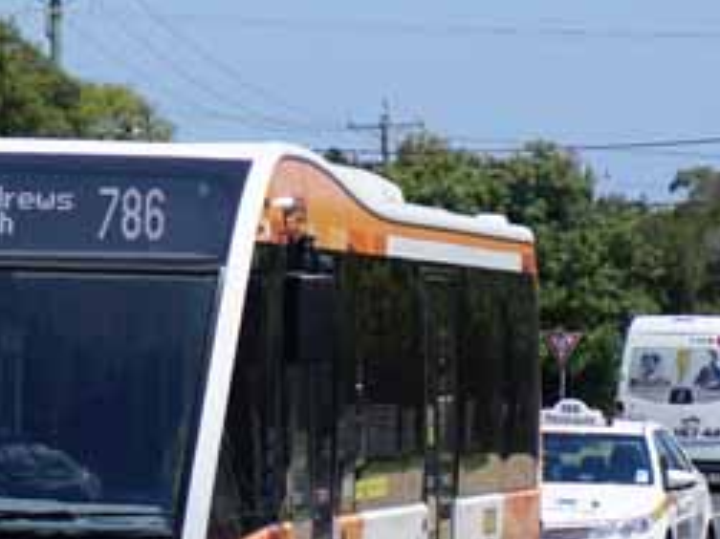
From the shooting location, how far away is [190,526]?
1317cm

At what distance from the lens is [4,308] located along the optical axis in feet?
44.9

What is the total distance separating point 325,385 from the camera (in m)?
15.1

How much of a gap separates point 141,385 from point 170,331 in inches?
11.2

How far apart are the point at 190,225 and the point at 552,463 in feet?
45.6

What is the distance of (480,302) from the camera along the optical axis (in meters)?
18.5

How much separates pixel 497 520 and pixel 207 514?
5764mm

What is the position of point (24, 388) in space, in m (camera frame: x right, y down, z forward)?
(-1.41, 0.50, 13.48)

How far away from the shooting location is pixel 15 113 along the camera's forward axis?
63.1 metres

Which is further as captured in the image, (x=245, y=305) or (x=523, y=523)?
(x=523, y=523)

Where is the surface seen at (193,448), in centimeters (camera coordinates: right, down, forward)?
(-69, 75, 1331)

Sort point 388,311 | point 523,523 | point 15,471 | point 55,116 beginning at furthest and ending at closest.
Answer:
1. point 55,116
2. point 523,523
3. point 388,311
4. point 15,471

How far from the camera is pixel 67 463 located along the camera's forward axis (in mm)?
13302

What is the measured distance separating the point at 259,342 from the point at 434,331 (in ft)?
11.5

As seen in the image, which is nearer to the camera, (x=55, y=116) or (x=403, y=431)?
(x=403, y=431)

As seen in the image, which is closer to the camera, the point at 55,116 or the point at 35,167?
the point at 35,167

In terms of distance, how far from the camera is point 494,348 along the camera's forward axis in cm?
1886

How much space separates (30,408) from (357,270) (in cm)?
283

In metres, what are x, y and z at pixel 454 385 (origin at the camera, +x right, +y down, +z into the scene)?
(0.52, 0.64, 17.70)

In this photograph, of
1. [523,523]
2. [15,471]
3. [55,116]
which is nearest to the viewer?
[15,471]

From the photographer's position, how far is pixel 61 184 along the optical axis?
45.8 feet

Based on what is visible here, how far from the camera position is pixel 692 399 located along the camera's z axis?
54.3 meters

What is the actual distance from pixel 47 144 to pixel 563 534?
12.6 m
